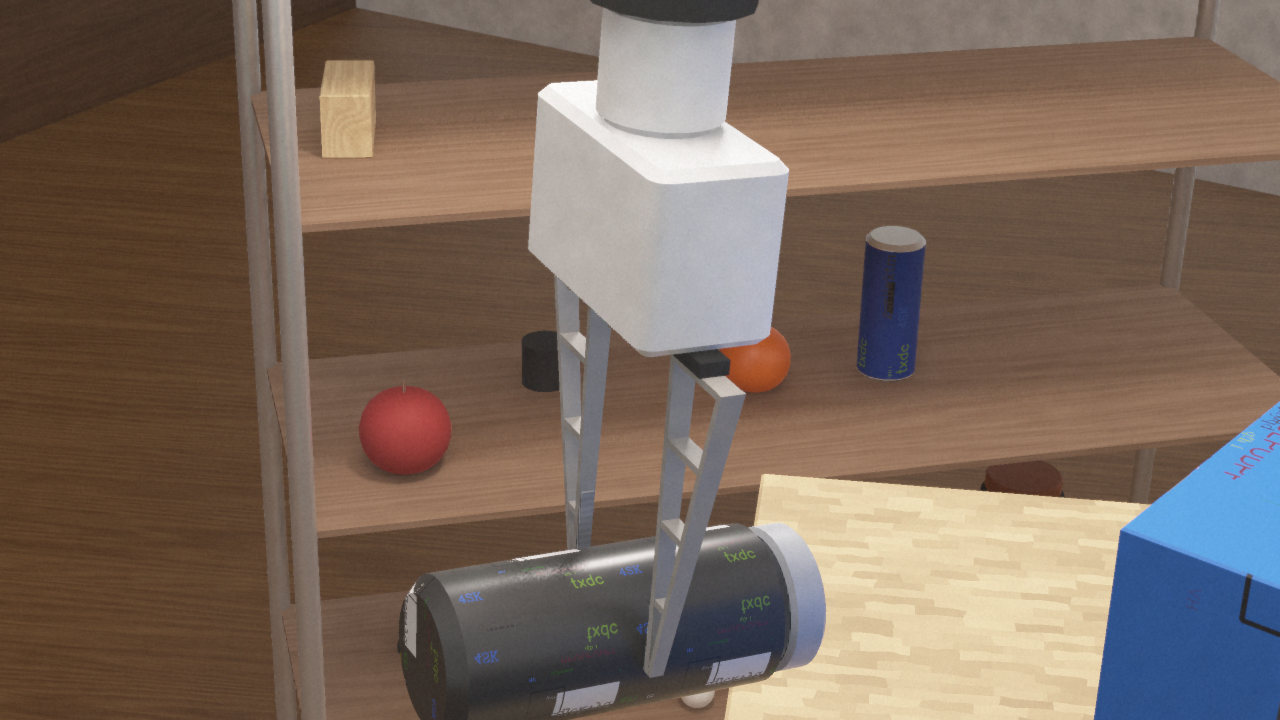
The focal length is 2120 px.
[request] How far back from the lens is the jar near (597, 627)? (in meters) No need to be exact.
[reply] 0.7 m
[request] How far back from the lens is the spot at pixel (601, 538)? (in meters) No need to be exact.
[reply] 2.7 m
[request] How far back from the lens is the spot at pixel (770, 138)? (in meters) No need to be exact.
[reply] 1.7 m
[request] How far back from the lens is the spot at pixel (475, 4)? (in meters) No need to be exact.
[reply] 4.6 m
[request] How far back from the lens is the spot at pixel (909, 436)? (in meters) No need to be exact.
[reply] 1.8 m
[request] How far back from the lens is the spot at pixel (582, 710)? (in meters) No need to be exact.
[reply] 0.8 m
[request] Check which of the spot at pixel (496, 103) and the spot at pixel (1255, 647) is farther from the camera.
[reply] the spot at pixel (496, 103)
